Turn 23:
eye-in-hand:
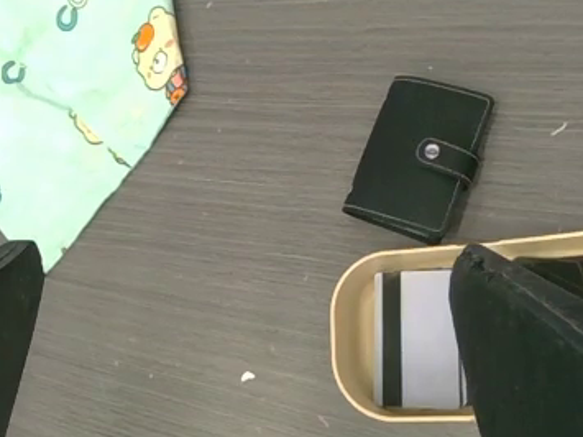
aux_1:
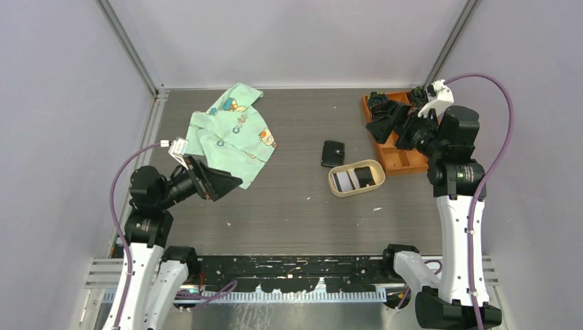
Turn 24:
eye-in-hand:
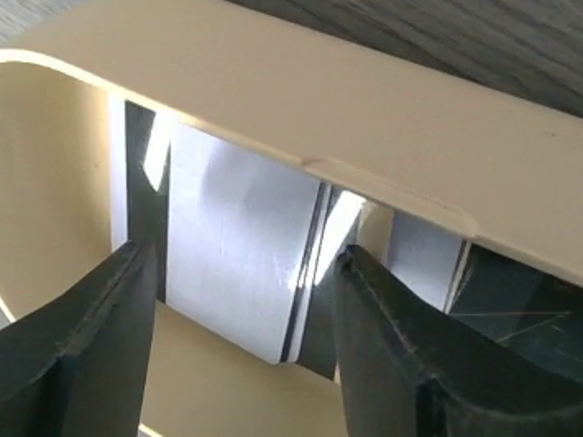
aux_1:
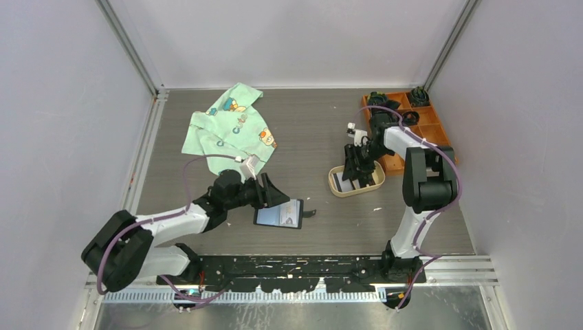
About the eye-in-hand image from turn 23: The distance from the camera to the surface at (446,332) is 0.455 m.
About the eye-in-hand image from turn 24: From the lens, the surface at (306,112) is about 0.106 m away.
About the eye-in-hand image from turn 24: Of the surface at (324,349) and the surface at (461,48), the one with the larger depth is the surface at (324,349).
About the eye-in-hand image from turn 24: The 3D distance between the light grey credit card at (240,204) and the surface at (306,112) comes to 0.050 m.
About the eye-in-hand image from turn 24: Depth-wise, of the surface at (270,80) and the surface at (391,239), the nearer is the surface at (270,80).
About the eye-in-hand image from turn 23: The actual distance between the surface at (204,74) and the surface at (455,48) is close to 0.212 m.
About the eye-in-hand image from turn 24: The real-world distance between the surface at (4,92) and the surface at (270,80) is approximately 0.060 m.
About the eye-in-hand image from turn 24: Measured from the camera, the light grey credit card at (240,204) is 0.152 m away.
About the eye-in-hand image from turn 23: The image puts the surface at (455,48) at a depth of 0.512 m.
